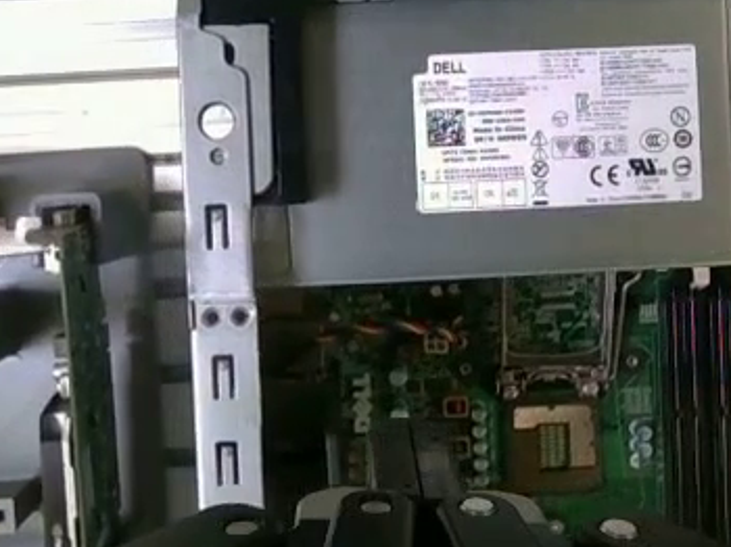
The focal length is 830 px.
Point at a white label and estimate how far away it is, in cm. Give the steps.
Position in the image: (569, 126)
Edges: (416, 134), (698, 123)
Span in pixels = sqrt((698 - 416)^2 + (134 - 123)^2) = 282 px
Actual span: about 7.7 cm
Distance = focal length * actual span / span in pixels = 830 * 7.7 / 282 = 22.7 cm
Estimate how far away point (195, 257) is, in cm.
20.7
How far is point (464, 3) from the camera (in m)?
0.221
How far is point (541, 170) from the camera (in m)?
0.223
